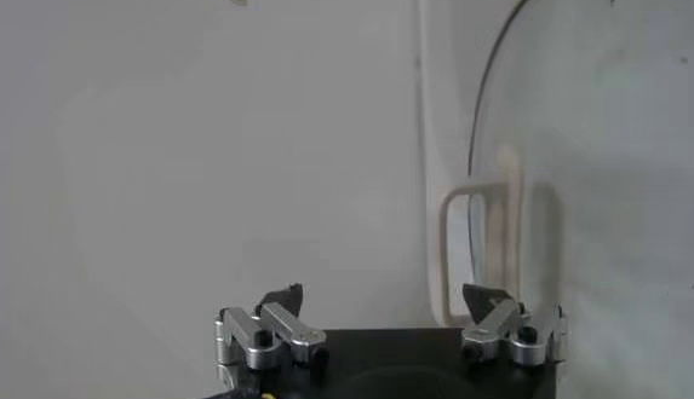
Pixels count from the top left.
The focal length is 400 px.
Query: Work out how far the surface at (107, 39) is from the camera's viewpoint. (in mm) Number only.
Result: 551
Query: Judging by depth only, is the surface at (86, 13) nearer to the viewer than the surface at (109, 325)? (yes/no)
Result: Yes
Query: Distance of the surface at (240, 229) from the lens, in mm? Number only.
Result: 618
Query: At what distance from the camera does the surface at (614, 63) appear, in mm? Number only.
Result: 169
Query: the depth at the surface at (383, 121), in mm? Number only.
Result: 582
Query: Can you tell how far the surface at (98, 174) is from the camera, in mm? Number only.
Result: 593
